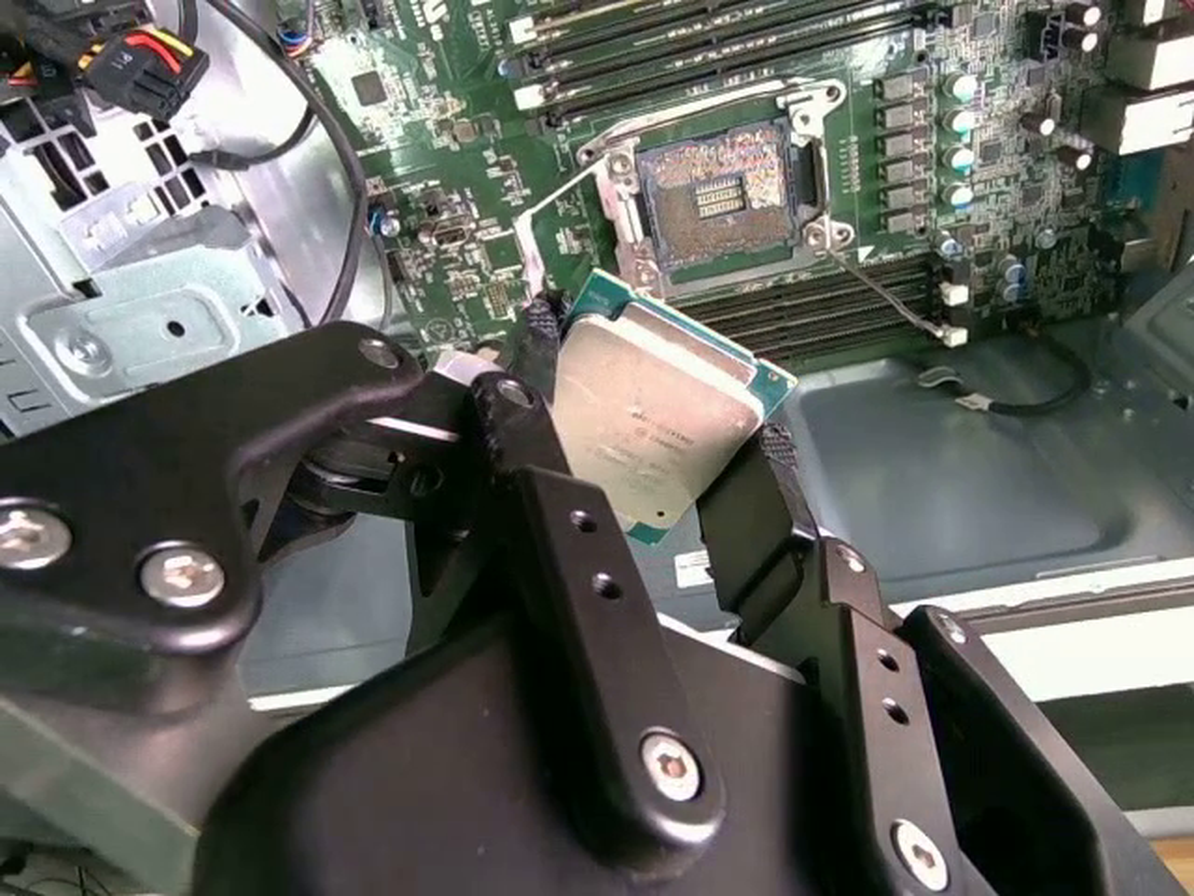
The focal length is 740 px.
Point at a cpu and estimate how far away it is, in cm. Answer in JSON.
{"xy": [657, 396], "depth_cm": 14.4}
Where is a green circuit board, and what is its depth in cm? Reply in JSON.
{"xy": [448, 168], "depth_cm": 29.4}
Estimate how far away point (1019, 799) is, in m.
0.092
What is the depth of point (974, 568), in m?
0.238
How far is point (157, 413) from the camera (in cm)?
7.7
